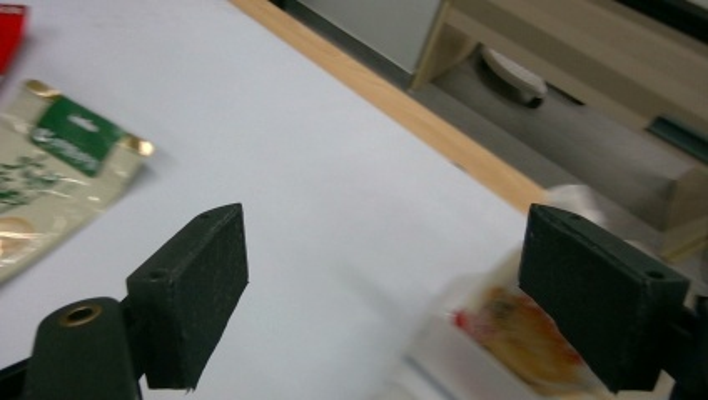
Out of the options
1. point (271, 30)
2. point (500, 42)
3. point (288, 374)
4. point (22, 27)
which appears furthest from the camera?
point (500, 42)

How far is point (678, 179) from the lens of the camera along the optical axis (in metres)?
1.609

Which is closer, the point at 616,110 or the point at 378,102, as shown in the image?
the point at 378,102

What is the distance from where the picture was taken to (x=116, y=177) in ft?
0.977

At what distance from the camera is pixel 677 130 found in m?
1.102

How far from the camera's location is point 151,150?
1.090 feet

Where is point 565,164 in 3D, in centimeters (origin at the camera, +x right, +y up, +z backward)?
(89.0, 14.9, -151.4)

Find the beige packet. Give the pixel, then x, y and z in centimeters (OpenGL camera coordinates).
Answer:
(50,182), at (-24.2, 1.4, -28.9)

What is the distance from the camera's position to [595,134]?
1710mm

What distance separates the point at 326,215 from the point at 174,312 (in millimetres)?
271

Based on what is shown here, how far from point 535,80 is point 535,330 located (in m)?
1.776

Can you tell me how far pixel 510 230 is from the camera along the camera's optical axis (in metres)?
0.372

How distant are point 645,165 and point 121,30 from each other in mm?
2012

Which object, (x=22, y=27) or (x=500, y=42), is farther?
(x=500, y=42)

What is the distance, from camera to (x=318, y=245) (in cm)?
31.2

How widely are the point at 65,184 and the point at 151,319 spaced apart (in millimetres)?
305

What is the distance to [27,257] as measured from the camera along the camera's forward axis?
0.822 ft

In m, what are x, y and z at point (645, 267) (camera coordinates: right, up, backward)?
(0.049, -0.012, -0.061)
